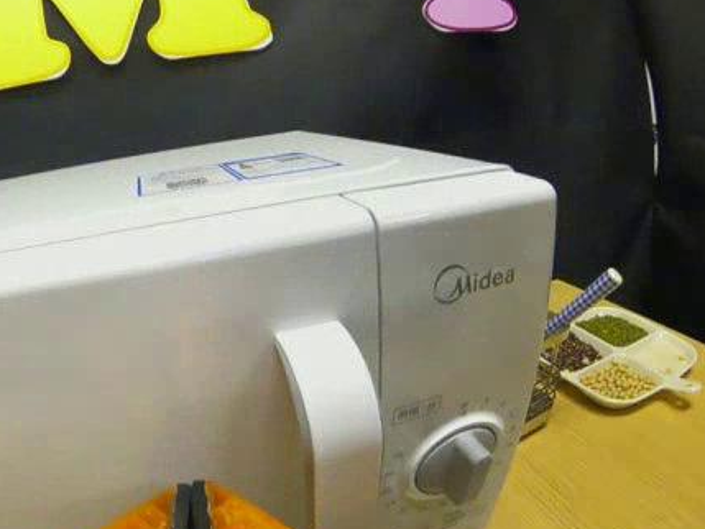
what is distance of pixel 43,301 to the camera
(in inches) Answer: 4.2 in
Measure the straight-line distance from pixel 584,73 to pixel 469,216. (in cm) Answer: 73.1 cm
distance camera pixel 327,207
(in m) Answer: 0.140 m
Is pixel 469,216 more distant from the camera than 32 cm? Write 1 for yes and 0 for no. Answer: 0
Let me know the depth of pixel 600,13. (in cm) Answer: 69.9 cm
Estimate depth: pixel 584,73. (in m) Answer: 0.717 m
